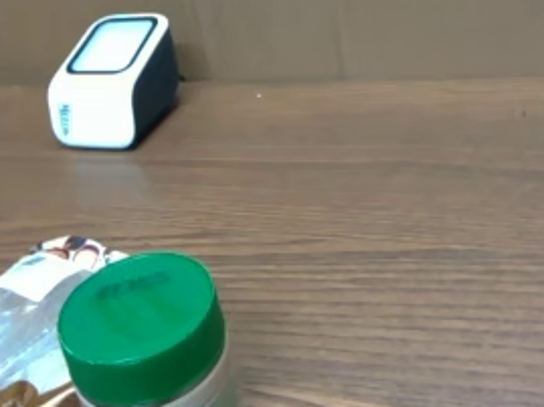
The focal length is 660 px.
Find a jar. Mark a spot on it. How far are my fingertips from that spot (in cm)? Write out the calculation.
Where the fingertips would meet: pixel (259, 351), depth: about 9.5 cm
Jar: pixel (142, 327), depth: about 25.5 cm
Forward = object depth - fingertip depth = 25.5 - 9.5 = 16.0 cm
Right of the fingertips: about -4.6 cm
Down from the fingertips: about 4.9 cm
Straight-line distance = sqrt(forward^2 + right^2 + down^2) = sqrt(16.0^2 + (-4.6)^2 + 4.9^2) = 17.4 cm
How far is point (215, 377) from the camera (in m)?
0.260
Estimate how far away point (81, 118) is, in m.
0.582
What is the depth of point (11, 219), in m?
0.508
